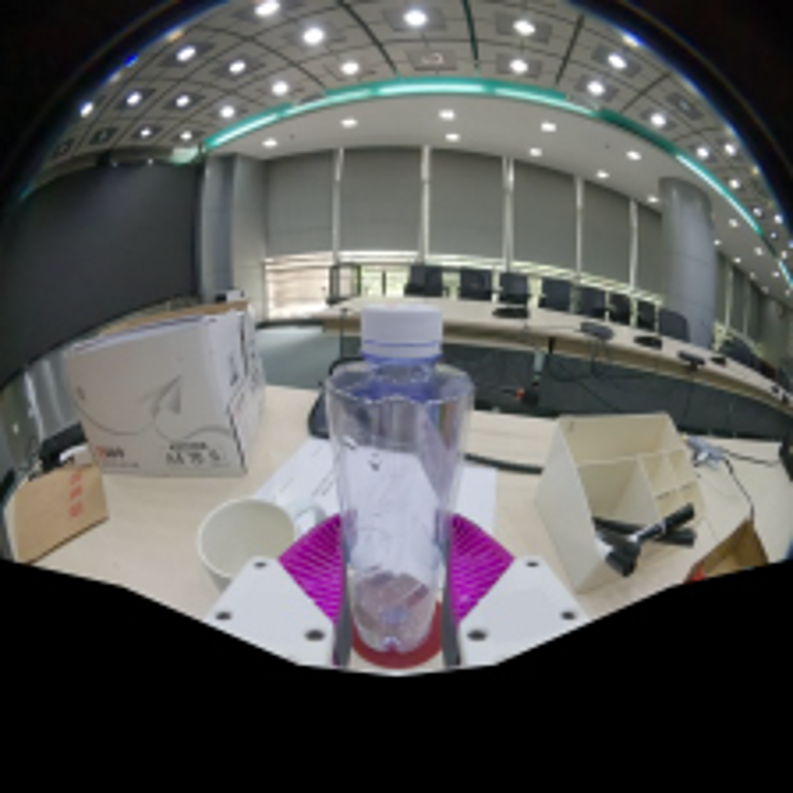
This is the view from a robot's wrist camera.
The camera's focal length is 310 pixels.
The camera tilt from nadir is 65 deg.
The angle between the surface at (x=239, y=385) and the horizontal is 89 deg.
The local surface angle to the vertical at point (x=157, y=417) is 2 deg.
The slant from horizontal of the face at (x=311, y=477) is 0 deg.
